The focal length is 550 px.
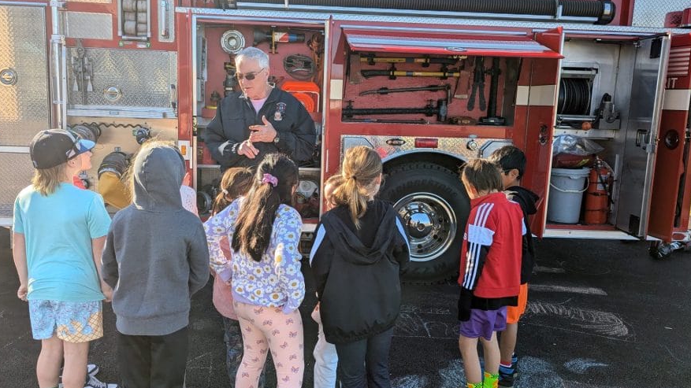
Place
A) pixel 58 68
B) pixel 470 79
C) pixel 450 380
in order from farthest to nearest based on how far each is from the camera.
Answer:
pixel 470 79 > pixel 58 68 > pixel 450 380

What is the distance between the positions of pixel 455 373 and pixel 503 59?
315cm

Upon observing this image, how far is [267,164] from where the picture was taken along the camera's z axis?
92.9 inches

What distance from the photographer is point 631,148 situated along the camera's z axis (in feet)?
17.7

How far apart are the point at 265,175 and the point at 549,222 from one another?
3909 millimetres

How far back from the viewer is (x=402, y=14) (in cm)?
499

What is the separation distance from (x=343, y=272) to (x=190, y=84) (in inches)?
108

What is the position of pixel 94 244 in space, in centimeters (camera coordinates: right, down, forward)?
(-112, 23, 243)

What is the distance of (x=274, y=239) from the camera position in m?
2.31

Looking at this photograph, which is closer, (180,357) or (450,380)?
(180,357)

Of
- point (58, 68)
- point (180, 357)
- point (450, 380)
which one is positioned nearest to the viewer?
point (180, 357)

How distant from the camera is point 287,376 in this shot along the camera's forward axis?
2.43 meters

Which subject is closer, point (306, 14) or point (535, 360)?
point (535, 360)

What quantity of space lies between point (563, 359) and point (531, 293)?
4.36ft

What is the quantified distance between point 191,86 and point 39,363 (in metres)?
2.63

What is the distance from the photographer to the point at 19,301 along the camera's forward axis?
14.3 ft

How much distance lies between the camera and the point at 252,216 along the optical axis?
2.28m

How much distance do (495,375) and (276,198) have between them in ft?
5.18

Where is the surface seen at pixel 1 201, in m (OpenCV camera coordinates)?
(-3.05, 0.07, 4.77)

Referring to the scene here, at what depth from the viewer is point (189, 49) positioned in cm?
442

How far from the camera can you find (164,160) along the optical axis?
2133 mm

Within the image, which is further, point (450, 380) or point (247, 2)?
point (247, 2)

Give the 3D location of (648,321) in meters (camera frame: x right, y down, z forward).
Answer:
(2.44, 1.03, 4.50)
